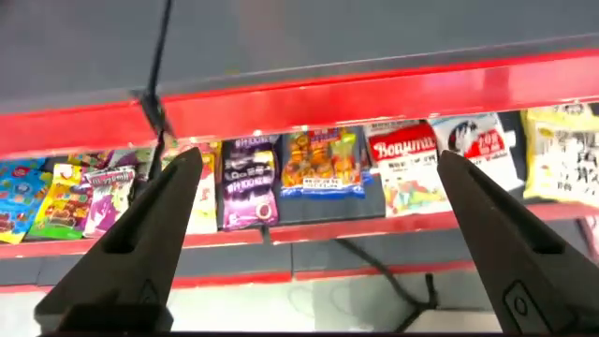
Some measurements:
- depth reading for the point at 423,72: 21.2 cm
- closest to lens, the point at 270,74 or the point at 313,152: The point at 270,74
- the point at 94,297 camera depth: 6.7 cm
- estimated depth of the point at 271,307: 100.7 cm
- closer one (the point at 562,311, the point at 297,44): The point at 562,311
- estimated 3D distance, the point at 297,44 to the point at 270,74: 3.3 cm
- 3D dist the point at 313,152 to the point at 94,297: 56.4 cm
